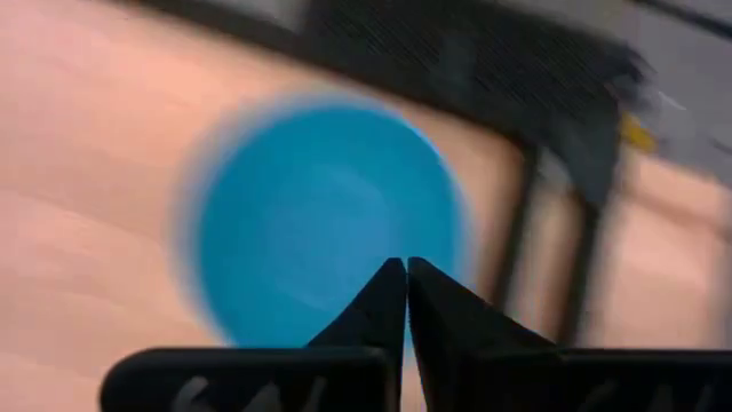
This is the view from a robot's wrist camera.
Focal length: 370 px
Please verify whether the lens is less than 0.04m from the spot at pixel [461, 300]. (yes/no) No
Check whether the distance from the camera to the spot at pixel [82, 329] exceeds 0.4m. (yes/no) No
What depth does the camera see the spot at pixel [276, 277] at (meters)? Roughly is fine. Maybe 0.20m.
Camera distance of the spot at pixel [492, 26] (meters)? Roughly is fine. About 0.29m from the camera.
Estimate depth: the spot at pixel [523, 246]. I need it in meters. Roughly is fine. Its depth is about 0.27m.
